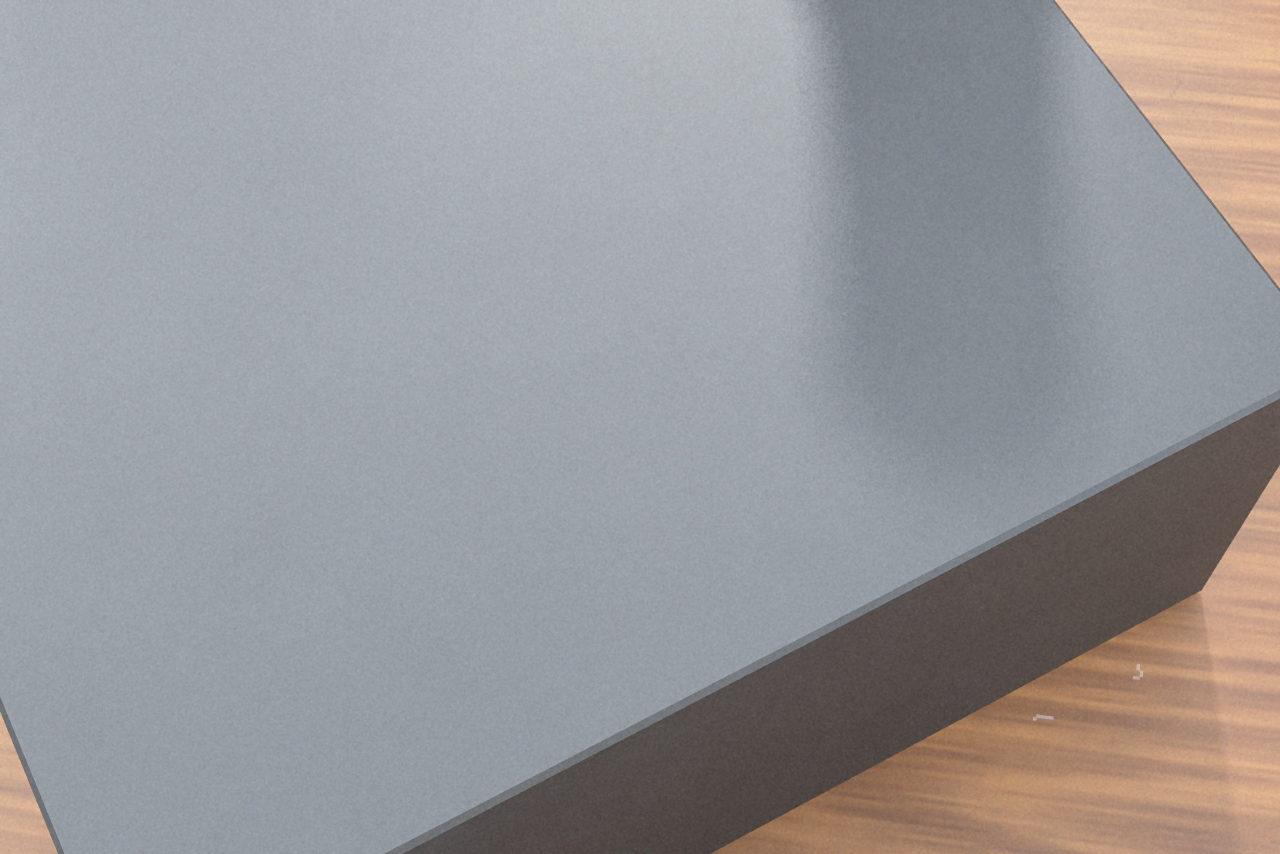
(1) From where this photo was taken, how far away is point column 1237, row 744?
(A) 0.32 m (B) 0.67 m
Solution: (A) 0.32 m
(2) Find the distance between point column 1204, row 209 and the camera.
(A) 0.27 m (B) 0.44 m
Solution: (A) 0.27 m
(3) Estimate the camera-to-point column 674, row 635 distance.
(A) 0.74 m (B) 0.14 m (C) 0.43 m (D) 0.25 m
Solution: (D) 0.25 m
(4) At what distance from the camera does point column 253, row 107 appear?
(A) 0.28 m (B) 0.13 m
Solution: (A) 0.28 m
